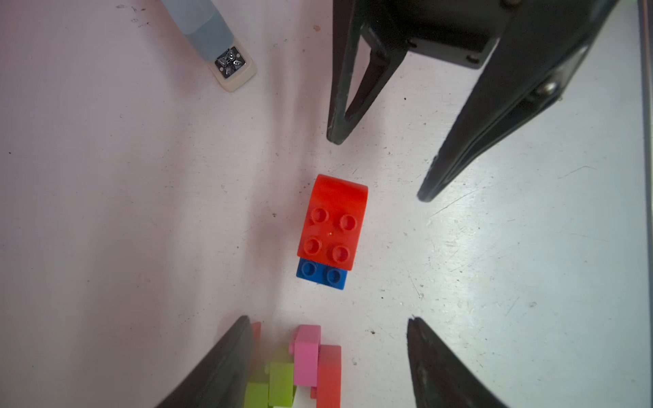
1. how much further does the gripper need to advance to be level with the blue brick
4.0 centimetres.
2. How far laterally do the gripper fingers have to travel to be aligned with the blue brick?
Left by 0.6 centimetres.
